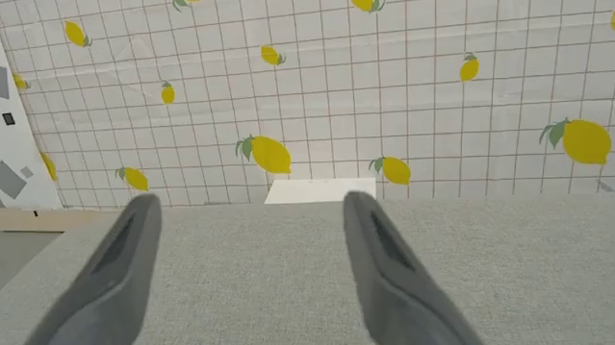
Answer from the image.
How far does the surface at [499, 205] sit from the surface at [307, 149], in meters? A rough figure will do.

0.60m

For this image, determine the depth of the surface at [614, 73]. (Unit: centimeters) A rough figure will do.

88cm

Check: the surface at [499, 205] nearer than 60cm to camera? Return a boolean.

true

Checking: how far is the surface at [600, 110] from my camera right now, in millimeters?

911mm

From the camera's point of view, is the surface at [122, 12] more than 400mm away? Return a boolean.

true

